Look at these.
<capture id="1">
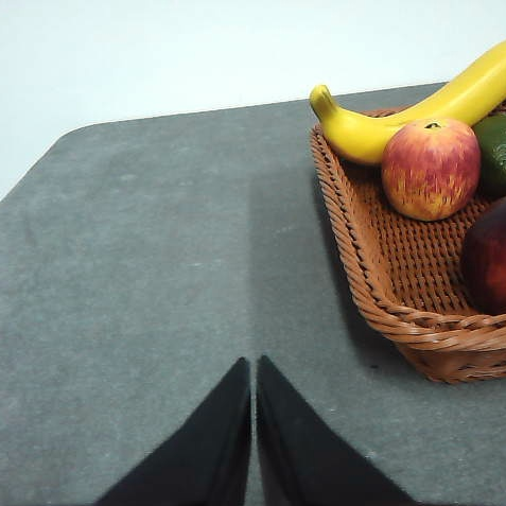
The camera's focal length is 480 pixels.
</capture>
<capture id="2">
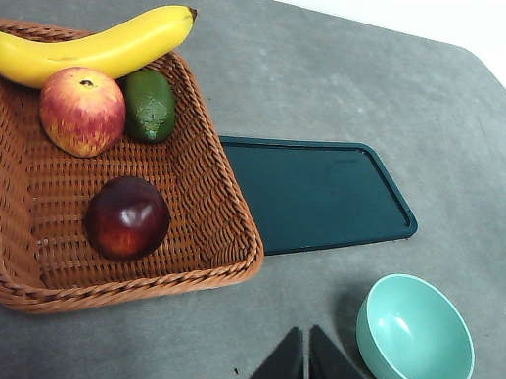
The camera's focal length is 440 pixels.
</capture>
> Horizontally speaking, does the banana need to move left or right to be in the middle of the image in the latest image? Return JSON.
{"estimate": "right"}
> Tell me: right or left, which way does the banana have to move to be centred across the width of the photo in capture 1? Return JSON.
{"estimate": "left"}
